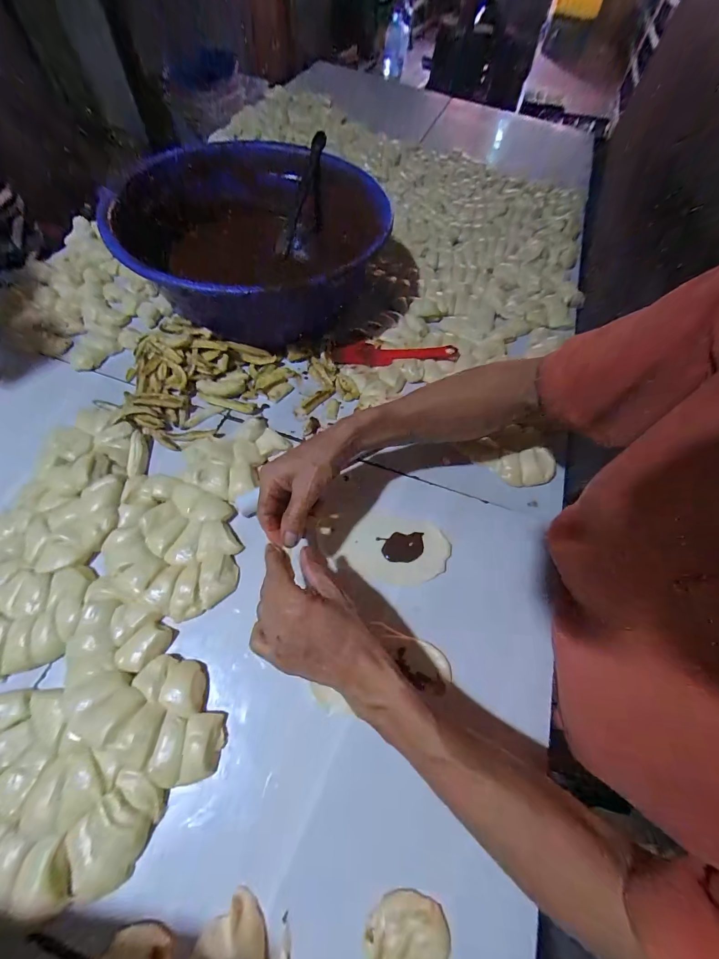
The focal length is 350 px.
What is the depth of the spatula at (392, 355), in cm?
56.7
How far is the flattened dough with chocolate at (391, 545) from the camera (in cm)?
43.6
